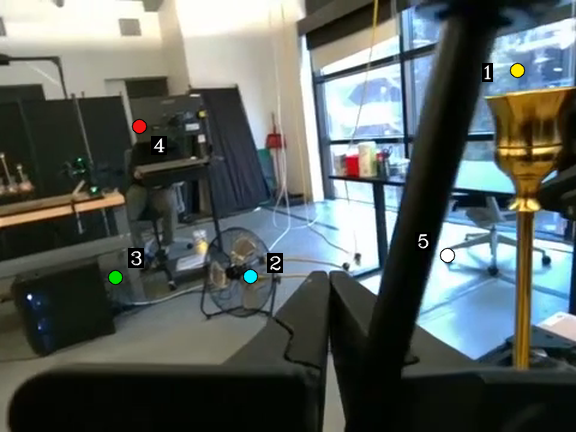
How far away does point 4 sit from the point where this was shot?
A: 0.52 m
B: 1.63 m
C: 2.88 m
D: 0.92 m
C
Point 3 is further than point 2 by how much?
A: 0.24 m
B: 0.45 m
B
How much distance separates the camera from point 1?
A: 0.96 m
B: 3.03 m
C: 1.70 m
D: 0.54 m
B
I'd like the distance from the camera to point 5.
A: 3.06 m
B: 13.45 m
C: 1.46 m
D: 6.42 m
A
